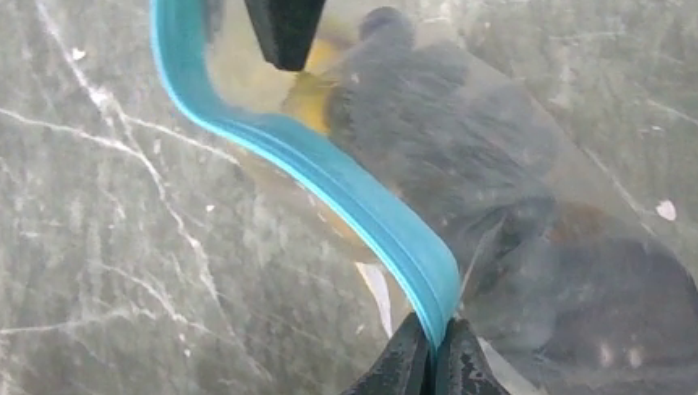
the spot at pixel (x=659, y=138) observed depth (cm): 34.6
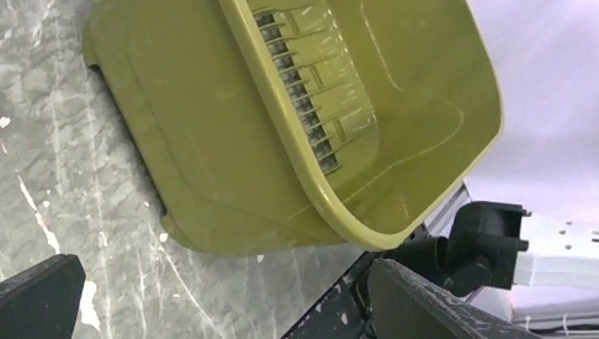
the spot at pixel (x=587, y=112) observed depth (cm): 76.7
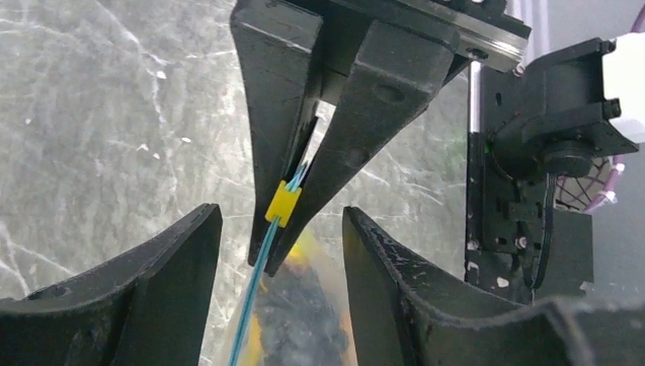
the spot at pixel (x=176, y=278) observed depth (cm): 10.0
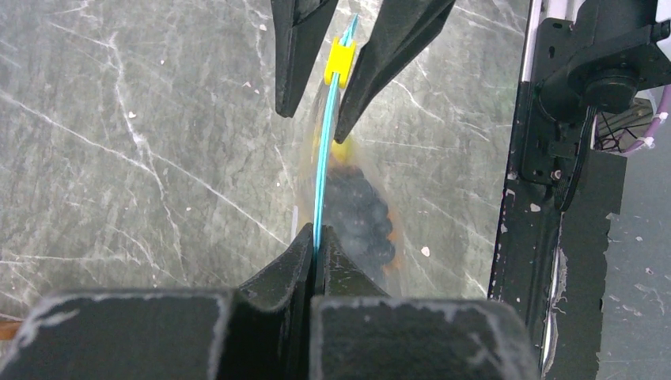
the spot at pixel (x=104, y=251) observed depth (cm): 39.4
